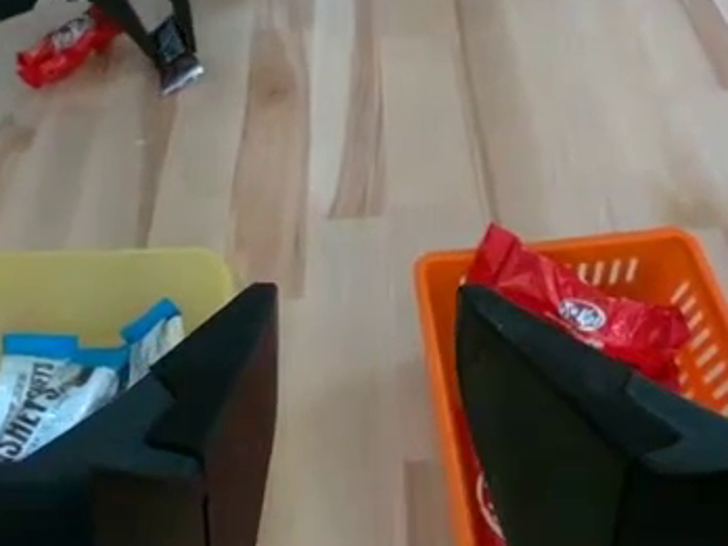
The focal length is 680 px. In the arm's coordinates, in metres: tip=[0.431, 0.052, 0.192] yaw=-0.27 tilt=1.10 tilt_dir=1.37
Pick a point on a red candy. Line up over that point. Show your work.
Red candy: pixel (63, 49)
Going straight down, the gripper lands: below the picture
Gap right in the picture ~ -0.203 m
Gap up in the picture ~ 0.320 m
Picture right, in the arm's axes = (cos(yaw), sin(yaw)) = (cos(-0.27), sin(-0.27)) = (0.964, -0.267)
Picture up, in the arm's axes = (-sin(yaw), cos(yaw)) = (0.267, 0.964)
Move = gap right * picture right + gap up * picture up = -0.203 * (0.964, -0.267) + 0.320 * (0.267, 0.964) = (-0.110, 0.363) m
New position = tip + move = (0.431, 0.052) + (-0.110, 0.363) = (0.321, 0.415) m
Length of the move = sqrt((-0.110)**2 + 0.363**2) = 0.379 m
Lined up before moving (within 0.02 m)? 0.379 >= 0.02, so no
